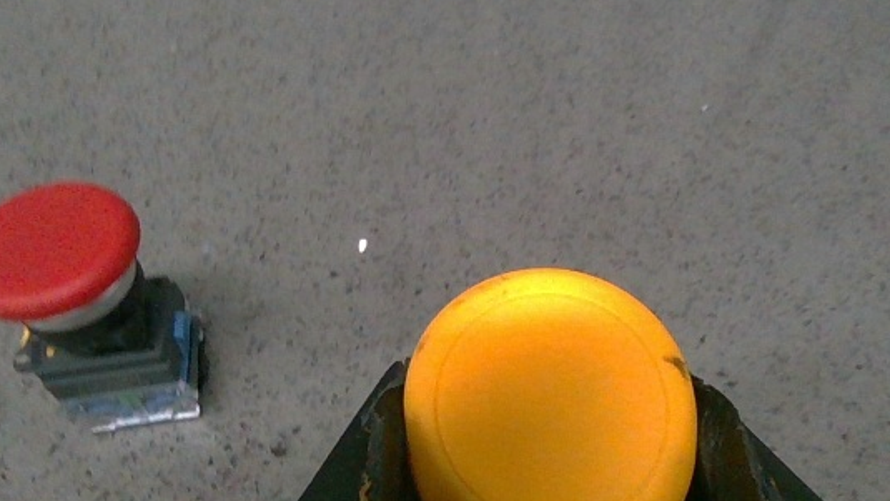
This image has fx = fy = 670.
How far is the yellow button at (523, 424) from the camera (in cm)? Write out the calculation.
True size ~ 3.5 cm
Opposite edges: (406, 424), (694, 424)
Apparent size = 694 - 406 = 288 px
Distance from the camera = focal length * true size / apparent size = 670 * 3.5 / 288 = 8.1 cm
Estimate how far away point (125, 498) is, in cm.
18.3
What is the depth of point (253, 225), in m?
0.25
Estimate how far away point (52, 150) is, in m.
0.27
